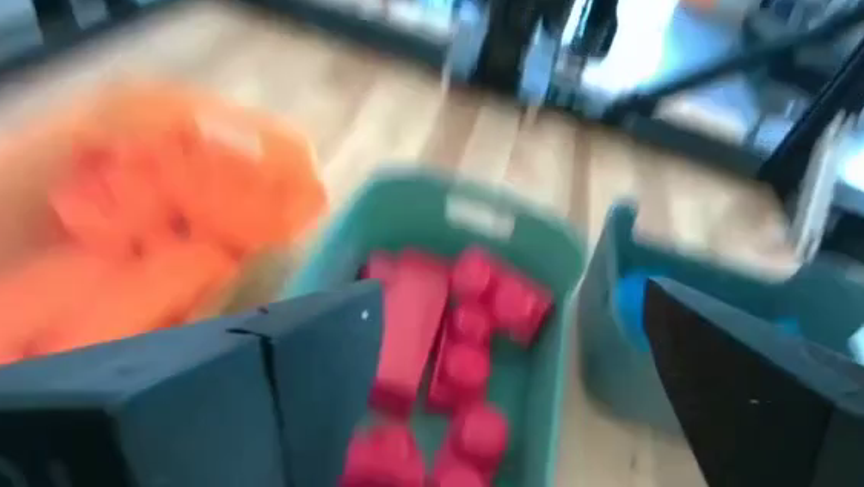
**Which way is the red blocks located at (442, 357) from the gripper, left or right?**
Left!

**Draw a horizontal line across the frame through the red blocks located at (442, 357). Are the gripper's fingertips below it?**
No.

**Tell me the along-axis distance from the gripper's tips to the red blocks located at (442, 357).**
0.143 m.

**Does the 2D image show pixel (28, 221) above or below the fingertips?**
Pixel (28, 221) appears above the fingertips in the 2D image.

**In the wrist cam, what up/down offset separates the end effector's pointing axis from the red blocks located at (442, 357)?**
Go 0.118 m down.

